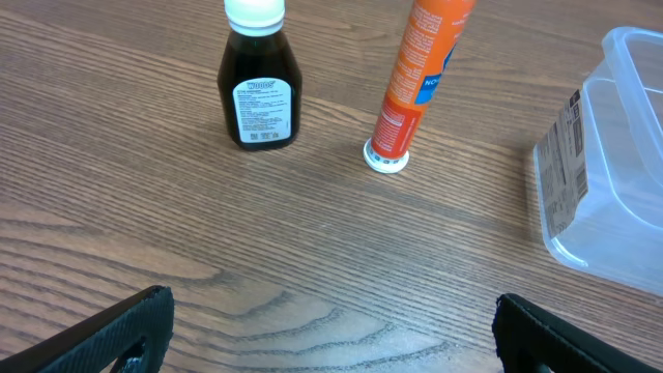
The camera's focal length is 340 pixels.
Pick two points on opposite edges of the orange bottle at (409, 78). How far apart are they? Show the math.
Actual size ≈ 2.6 cm
Edges: (392, 71), (435, 89)
Size in the image = √((435 - 392)² + (89 - 71)²) = 47 px
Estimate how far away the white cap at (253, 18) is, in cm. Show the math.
Actual size ≈ 2.8 cm
Edges: (228, 18), (283, 18)
Size in the image = 283 - 228 = 55 px
Depth = focal length × actual size / size in the image = 340 × 2.8 / 55 = 17.3 cm
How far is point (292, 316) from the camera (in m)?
0.19
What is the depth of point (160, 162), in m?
0.23
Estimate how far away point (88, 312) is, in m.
0.17
